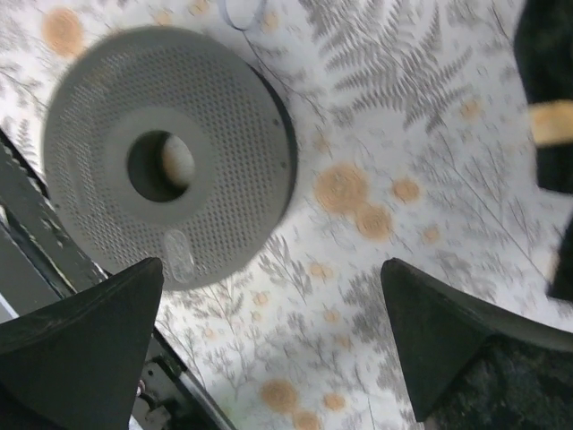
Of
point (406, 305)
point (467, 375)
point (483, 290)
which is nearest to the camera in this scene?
point (467, 375)

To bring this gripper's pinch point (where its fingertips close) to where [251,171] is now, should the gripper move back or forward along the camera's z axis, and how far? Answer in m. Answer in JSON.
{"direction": "forward", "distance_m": 0.133}

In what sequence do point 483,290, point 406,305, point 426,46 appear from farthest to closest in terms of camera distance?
1. point 483,290
2. point 426,46
3. point 406,305

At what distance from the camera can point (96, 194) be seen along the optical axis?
0.302m

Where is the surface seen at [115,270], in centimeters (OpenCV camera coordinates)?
(-14.1, 4.6, 31.3)

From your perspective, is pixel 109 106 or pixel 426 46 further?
pixel 426 46

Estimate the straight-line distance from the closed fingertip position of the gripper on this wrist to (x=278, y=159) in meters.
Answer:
0.142

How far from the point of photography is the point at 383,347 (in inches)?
14.49

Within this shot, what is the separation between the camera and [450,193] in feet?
1.089

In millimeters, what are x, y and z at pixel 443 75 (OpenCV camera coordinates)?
(126, -112, 314)

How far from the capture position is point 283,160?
278mm

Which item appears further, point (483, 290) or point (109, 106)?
point (483, 290)

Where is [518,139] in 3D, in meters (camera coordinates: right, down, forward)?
(0.187, -0.061, 0.317)

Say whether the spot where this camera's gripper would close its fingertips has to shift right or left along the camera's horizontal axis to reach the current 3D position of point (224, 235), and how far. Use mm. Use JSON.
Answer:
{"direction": "left", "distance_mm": 42}

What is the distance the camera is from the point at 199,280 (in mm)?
305

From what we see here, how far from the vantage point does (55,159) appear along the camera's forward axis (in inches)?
11.80

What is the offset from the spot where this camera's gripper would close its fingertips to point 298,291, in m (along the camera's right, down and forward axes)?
(0.017, 0.053, 0.219)

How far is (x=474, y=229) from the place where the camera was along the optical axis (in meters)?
0.335

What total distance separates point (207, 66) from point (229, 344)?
0.263 meters

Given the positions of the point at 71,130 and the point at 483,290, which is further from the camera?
the point at 483,290

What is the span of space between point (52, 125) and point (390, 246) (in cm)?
29.7

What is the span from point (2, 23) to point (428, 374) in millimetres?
449

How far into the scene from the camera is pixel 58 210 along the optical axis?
0.308 metres

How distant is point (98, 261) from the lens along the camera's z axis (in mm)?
314

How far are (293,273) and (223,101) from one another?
170mm

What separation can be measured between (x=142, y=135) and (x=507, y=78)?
11.31 inches

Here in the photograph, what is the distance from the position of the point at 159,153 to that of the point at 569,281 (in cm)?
36.5
